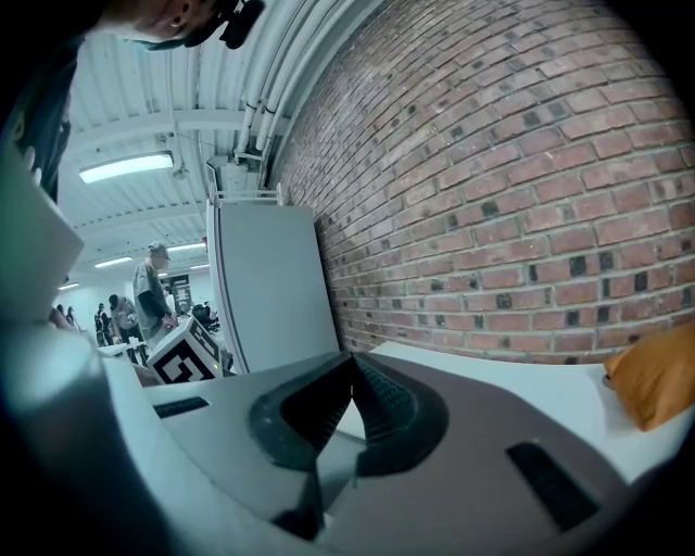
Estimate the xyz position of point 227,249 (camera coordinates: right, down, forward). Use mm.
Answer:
(-547, -106, 619)

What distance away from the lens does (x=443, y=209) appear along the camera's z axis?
0.415m

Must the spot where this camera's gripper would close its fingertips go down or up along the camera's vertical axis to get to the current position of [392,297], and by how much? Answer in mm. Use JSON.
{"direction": "down", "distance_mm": 39}

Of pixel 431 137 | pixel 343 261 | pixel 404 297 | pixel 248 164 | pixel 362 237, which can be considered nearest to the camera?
pixel 431 137

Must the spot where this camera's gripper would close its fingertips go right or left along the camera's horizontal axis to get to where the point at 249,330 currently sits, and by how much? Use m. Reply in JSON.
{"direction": "left", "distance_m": 0.444}

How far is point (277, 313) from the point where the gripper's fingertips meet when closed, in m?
0.719

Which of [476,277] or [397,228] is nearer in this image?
[476,277]

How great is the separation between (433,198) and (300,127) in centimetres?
134.0

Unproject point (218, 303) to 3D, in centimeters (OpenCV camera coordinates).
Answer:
(-56.4, 12.9, 58.1)

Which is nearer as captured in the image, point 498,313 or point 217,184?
point 498,313

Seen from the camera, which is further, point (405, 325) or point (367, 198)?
point (367, 198)

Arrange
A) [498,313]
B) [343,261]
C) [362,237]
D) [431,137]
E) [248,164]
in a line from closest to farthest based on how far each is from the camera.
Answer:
[498,313] < [431,137] < [362,237] < [343,261] < [248,164]

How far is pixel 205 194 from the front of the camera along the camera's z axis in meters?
2.085

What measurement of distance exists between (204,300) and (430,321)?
530.6 cm

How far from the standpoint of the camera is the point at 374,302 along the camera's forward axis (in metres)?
0.712

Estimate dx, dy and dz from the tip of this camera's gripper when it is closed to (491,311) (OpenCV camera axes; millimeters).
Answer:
(375, 47, 243)

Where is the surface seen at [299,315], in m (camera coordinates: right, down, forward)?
(-0.263, 0.212, 0.788)

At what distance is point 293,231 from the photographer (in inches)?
32.58

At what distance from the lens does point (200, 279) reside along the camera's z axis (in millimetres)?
3520

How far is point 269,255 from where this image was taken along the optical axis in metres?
0.737

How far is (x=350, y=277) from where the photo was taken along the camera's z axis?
2.685ft

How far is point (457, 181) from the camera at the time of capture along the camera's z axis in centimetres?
36.5

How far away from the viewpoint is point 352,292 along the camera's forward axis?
2.706ft

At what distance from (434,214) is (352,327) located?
0.687 metres

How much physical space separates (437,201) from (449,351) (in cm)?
46.9

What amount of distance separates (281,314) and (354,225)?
54.1 centimetres

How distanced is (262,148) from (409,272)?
5.953ft
